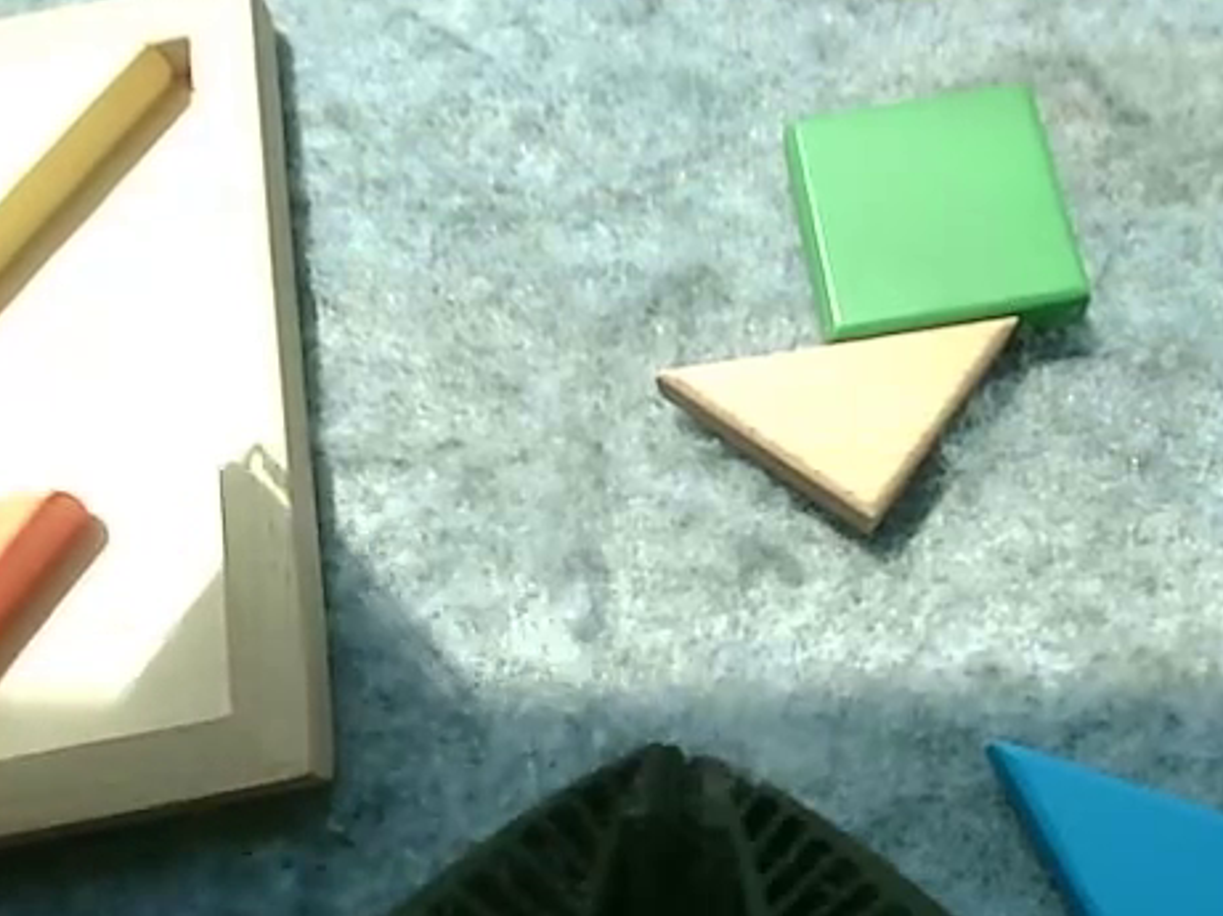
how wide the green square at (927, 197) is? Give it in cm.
3.5 cm
